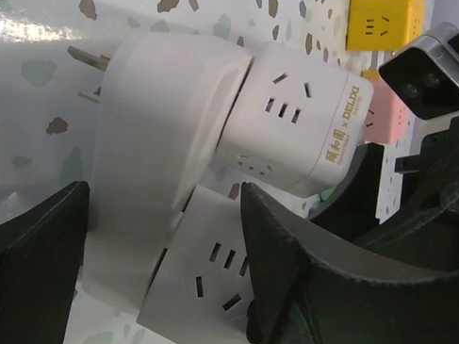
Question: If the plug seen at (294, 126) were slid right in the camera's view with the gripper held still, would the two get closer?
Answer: No.

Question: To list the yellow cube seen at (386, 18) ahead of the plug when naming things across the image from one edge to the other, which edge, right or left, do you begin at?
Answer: Right.

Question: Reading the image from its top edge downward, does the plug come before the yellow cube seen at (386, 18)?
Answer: No.

